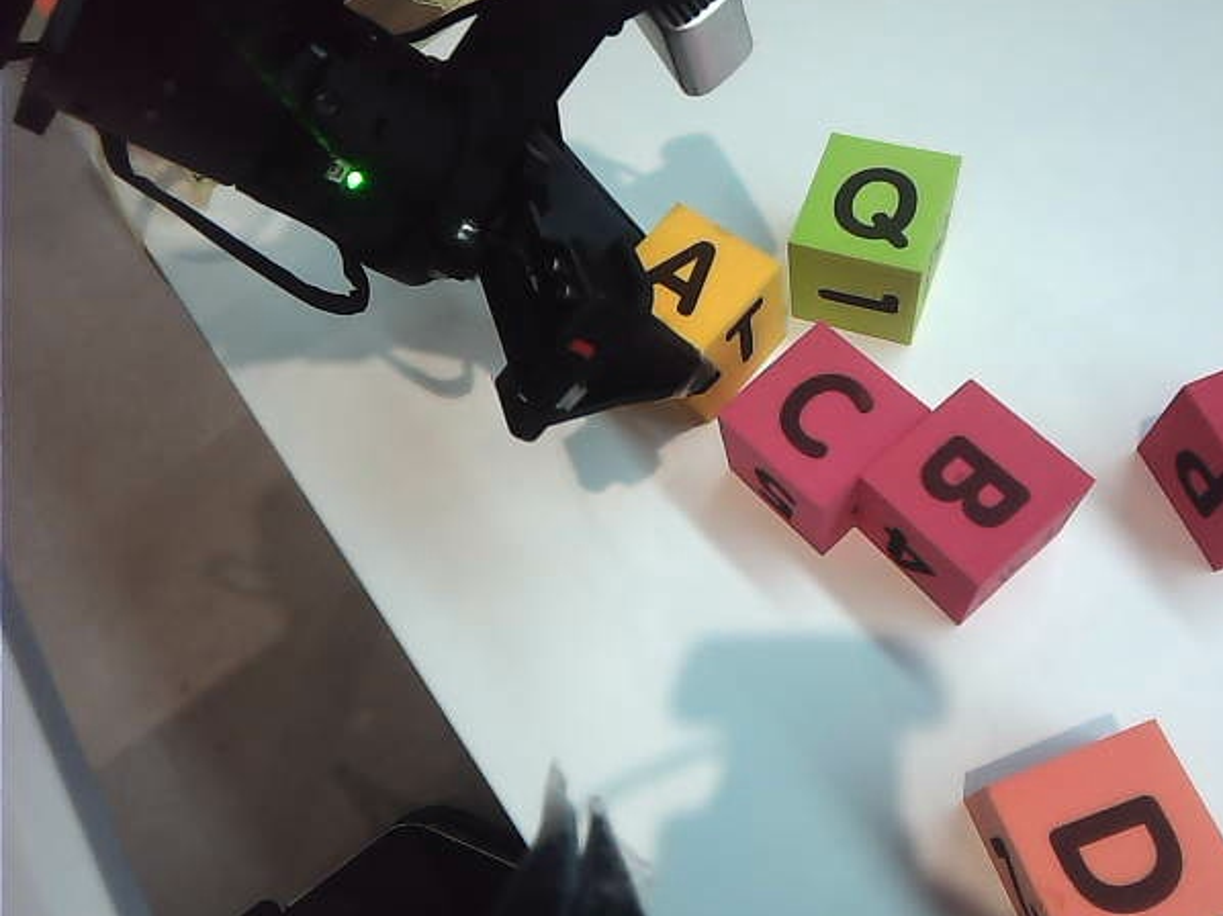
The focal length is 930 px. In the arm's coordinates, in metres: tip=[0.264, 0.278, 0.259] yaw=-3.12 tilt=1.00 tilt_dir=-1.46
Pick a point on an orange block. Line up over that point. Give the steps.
Orange block: pixel (1111, 857)
Going straight down, the gripper lands at: (745, 893)
Gap right in the picture ≈ 0.101 m
Gap up in the picture ≈ 0.010 m
Picture right, in the arm's axes = (cos(yaw), sin(yaw)) = (cos(-3.12), sin(-3.12)) = (-1.000, -0.022)
Picture up, in the arm's axes = (-sin(yaw), cos(yaw)) = (0.022, -1.000)
Move = gap right × picture right + gap up × picture up = 0.101 × (-1.000, -0.022) + 0.010 × (0.022, -1.000) = (-0.101, -0.012) m
New position = tip + move = (0.264, 0.278) + (-0.101, -0.012) = (0.163, 0.266) m
Length of the move = √((-0.101)² + (-0.012)²) = 0.102 m
Lined up to begin with (within 0.02 m)? 0.102 ≥ 0.02, so no
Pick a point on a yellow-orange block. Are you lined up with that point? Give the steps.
Yellow-orange block: pixel (716, 283)
Going straight down, the gripper lands at: (745, 893)
Gap right in the picture ≈ -0.003 m
Gap up in the picture ≈ 0.201 m
Picture right, in the arm's axes = (cos(yaw), sin(yaw)) = (cos(-3.12), sin(-3.12)) = (-1.000, -0.022)
Picture up, in the arm's axes = (-sin(yaw), cos(yaw)) = (0.022, -1.000)
Move = gap right × picture right + gap up × picture up = -0.003 × (-1.000, -0.022) + 0.201 × (0.022, -1.000) = (0.007, -0.201) m
New position = tip + move = (0.264, 0.278) + (0.007, -0.201) = (0.271, 0.077) m
Length of the move = √(0.007² + (-0.201)²) = 0.201 m
Lined up (within 0.02 m)? 0.201 ≥ 0.02, so no
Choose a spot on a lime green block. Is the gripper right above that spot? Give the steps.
Lime green block: pixel (874, 217)
Going straight down, the gripper lands at: (745, 893)
Gap right in the picture ≈ 0.055 m
Gap up in the picture ≈ 0.224 m
Picture right, in the arm's axes = (cos(yaw), sin(yaw)) = (cos(-3.12), sin(-3.12)) = (-1.000, -0.022)
Picture up, in the arm's axes = (-sin(yaw), cos(yaw)) = (0.022, -1.000)
Move = gap right × picture right + gap up × picture up = 0.055 × (-1.000, -0.022) + 0.224 × (0.022, -1.000) = (-0.050, -0.225) m
New position = tip + move = (0.264, 0.278) + (-0.050, -0.225) = (0.214, 0.053) m
Length of the move = √((-0.050)² + (-0.225)²) = 0.230 m
Lined up (within 0.02 m)? 0.230 ≥ 0.02, so no
